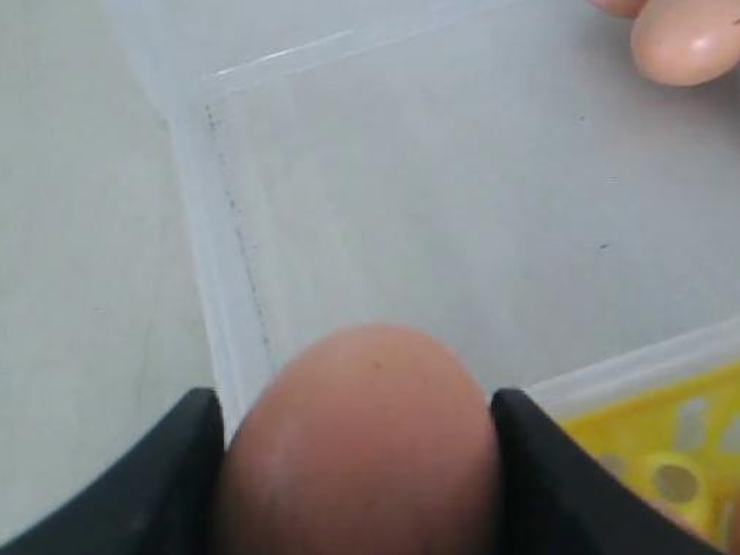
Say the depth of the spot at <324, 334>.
26.3 centimeters.
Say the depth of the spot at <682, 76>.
28.5 centimeters.
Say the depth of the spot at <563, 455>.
9.5 centimeters.
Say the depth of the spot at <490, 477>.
10.1 centimeters.
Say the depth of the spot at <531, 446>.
9.7 centimeters.
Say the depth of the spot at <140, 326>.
28.3 centimeters.
